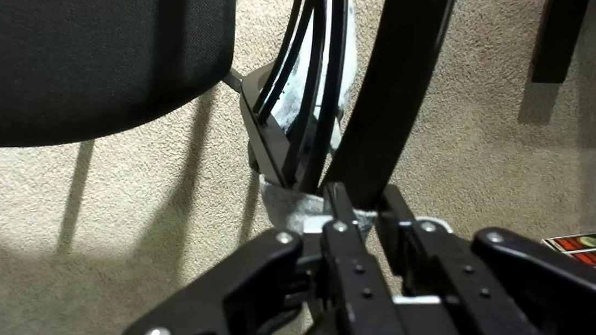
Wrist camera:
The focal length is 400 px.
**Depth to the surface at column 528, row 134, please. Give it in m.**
1.083 metres or so.

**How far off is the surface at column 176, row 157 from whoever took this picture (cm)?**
106.9 centimetres, roughly.

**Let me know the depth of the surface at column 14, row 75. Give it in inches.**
Looks like 20.4 inches.

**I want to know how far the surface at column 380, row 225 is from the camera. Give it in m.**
I'd estimate 0.160 metres.

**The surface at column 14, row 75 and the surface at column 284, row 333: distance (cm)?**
Approximately 106.2 centimetres.

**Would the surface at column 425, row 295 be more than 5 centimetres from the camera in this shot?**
yes

